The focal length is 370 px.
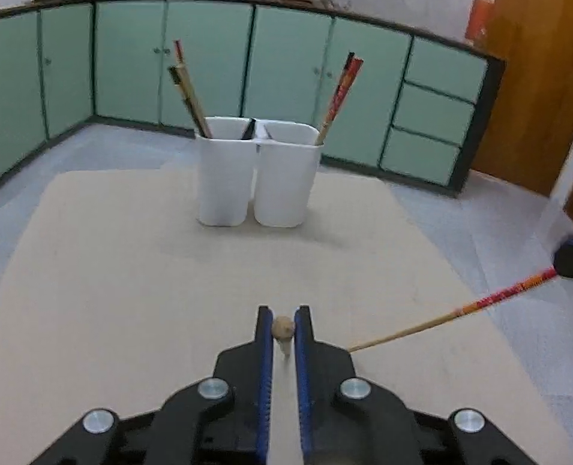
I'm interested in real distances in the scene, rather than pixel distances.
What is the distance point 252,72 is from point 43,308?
160.3cm

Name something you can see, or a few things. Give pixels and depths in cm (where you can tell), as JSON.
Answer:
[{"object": "red chopstick", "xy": [491, 301]}, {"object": "bench", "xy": [113, 256], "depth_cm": 38.8}]

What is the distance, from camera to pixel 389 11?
5.949ft

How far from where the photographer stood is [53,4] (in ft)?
4.12

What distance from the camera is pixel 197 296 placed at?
363 millimetres

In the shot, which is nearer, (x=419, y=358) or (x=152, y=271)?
(x=419, y=358)

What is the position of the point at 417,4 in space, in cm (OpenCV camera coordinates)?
(76.3, -132.2, 174.8)

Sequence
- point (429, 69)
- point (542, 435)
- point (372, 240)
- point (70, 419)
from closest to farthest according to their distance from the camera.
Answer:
point (70, 419)
point (542, 435)
point (372, 240)
point (429, 69)

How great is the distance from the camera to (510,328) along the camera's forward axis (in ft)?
3.59

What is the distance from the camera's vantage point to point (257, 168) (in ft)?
1.43

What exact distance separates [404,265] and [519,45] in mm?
2151

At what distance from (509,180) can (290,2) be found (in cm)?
184.8

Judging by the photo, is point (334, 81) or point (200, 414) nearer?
point (200, 414)

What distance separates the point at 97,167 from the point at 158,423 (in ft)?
5.70

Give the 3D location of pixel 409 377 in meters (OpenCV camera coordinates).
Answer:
(0.117, 0.137, 0.318)

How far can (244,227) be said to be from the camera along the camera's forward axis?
0.47 meters

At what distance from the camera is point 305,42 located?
60.41 inches

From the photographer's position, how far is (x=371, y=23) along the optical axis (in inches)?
56.08
